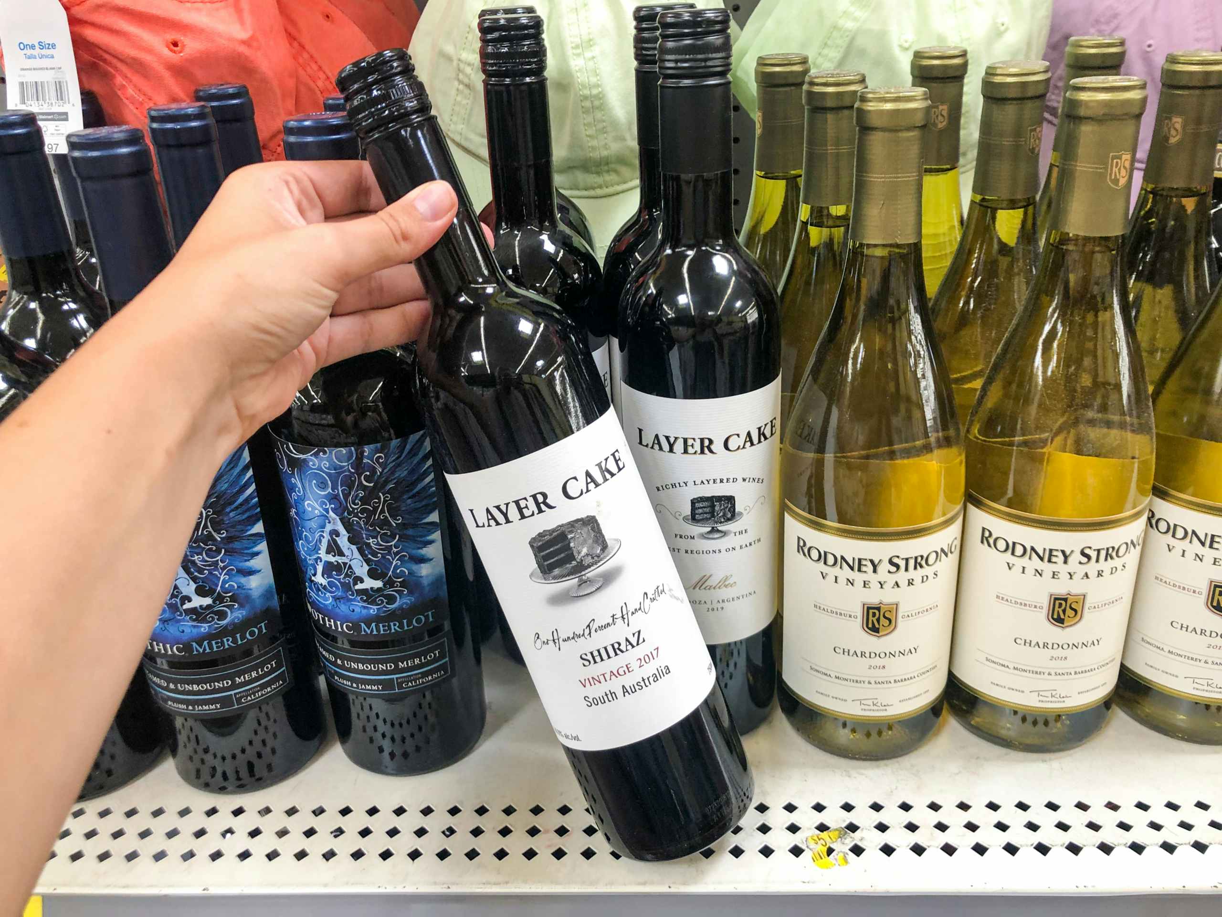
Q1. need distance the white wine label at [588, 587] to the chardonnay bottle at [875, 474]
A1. 15.3 cm

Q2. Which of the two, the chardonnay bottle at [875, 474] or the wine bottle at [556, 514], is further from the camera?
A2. the chardonnay bottle

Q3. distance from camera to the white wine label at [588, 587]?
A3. 45.9 cm

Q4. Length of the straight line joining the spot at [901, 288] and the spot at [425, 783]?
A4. 29.7 cm

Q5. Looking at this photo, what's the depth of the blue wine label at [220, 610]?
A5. 51.4 cm

